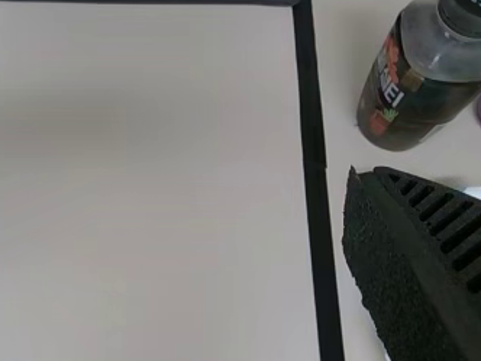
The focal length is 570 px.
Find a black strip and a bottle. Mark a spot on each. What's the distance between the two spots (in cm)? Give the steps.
Black strip: at (310, 94), depth ≈ 50.7 cm
Bottle: at (439, 55), depth ≈ 37.1 cm
Gap in the image plane ≈ 5.8 cm
Depth gap = 50.7 - 37.1 = 13.6 cm
Distance = √(gap in the image plane² + depth gap²) = √(5.8² + 13.6²) = 14.8 cm
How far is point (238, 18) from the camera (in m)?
0.540
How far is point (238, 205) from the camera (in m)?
0.462
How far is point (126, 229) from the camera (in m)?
0.451
